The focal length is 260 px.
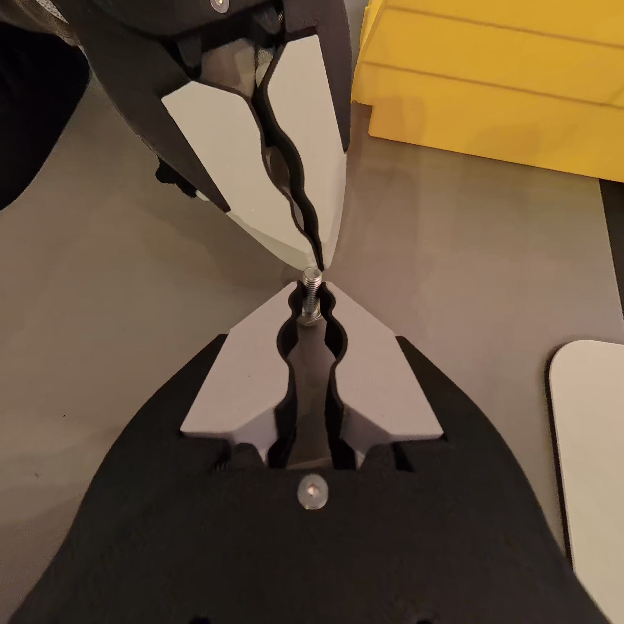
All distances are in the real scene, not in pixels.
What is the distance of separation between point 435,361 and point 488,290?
0.209 feet

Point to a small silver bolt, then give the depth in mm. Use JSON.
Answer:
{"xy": [310, 293], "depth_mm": 138}

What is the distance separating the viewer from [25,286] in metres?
0.163

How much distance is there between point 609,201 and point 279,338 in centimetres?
27.8

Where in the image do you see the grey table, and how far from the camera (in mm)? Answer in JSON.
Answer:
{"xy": [101, 304], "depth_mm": 162}

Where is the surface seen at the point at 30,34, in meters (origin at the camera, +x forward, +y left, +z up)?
(0.200, 0.215, 0.212)

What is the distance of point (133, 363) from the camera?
0.502 feet

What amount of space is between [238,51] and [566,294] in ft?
0.759

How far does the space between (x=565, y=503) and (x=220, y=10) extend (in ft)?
0.854

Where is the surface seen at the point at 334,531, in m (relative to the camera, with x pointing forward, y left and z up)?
(0.045, -0.004, -0.037)

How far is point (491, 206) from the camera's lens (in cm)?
19.5

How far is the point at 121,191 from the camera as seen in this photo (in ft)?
0.613

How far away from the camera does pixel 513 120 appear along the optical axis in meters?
0.174

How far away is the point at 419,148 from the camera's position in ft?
0.686

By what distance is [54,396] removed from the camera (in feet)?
0.478

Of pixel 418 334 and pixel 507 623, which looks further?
pixel 418 334

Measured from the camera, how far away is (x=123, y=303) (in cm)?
16.3

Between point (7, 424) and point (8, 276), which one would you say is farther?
point (8, 276)

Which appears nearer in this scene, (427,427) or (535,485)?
(427,427)
